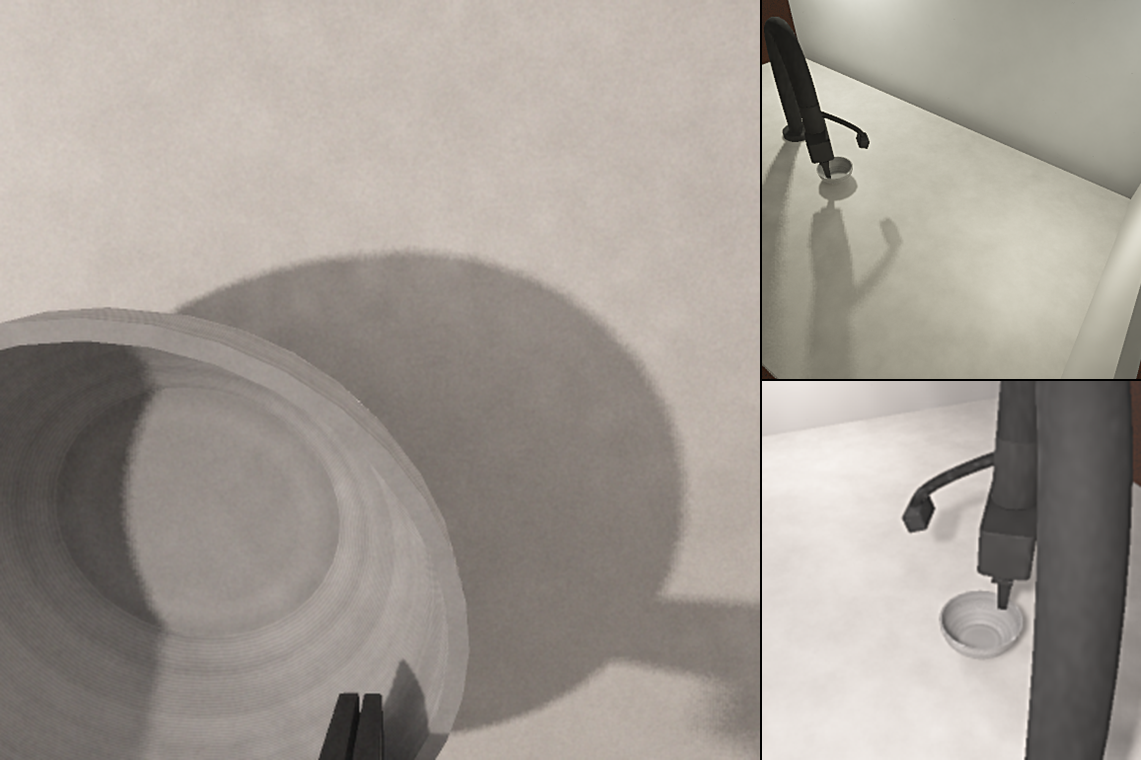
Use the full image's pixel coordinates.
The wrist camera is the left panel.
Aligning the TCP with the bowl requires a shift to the left.
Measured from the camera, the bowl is 155 mm away.
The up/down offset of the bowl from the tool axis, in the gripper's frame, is 15 mm up.
